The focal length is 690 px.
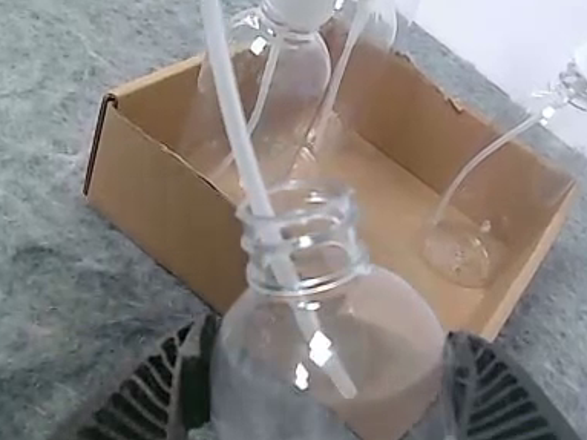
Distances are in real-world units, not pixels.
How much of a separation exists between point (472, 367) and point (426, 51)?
392 mm

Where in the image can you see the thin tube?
[224,63]

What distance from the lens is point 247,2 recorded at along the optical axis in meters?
0.430

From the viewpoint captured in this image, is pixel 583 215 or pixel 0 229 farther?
pixel 583 215

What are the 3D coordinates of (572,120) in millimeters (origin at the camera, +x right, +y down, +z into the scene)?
(109, -39, 264)

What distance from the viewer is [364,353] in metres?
0.116

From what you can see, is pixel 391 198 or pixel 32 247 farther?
pixel 391 198

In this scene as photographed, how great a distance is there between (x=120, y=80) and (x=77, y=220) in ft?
0.307

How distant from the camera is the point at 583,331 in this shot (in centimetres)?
32.2

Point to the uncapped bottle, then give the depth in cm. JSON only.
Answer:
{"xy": [324, 356], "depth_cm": 11.5}

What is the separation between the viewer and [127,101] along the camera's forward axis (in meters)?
0.246

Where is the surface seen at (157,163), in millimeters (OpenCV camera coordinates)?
(-46, -19, 238)

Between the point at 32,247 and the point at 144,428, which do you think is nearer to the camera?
the point at 144,428

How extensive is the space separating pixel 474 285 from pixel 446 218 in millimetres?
37

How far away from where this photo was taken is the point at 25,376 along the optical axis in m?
0.217

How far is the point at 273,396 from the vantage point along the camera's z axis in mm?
116

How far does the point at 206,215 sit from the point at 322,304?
0.125m

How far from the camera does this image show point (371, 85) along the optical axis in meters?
0.339

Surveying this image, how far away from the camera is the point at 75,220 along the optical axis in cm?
26.4
